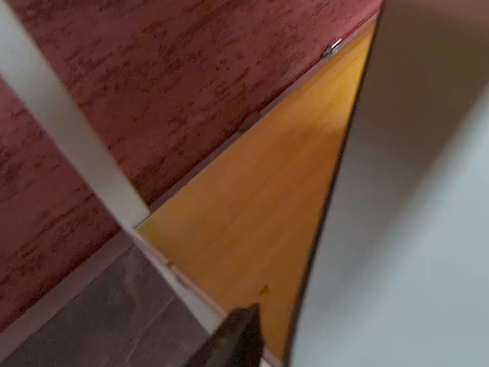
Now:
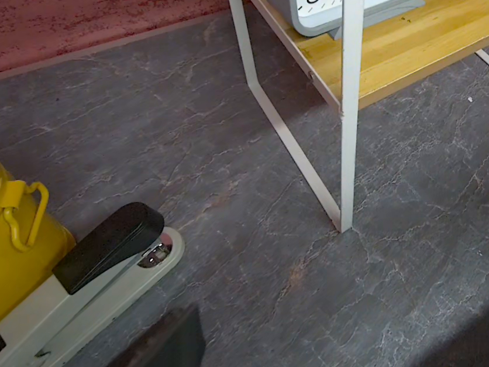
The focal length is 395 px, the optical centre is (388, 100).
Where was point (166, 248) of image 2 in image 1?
out of view
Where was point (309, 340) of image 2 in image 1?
out of view
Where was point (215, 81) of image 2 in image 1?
out of view
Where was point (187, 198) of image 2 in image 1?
out of view
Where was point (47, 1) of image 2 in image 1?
out of view
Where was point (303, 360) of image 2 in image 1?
out of view
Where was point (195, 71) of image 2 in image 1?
[137, 366]
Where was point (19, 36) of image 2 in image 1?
out of view
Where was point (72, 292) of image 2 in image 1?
out of view
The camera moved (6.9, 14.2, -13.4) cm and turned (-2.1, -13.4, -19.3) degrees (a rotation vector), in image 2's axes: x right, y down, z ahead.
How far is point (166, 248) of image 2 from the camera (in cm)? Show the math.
Match in image 1: out of view, so can't triangulate
Estimated depth ~ 32.3 cm
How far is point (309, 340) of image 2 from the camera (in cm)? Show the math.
Match in image 1: out of view, so can't triangulate
Estimated depth ~ 30.0 cm
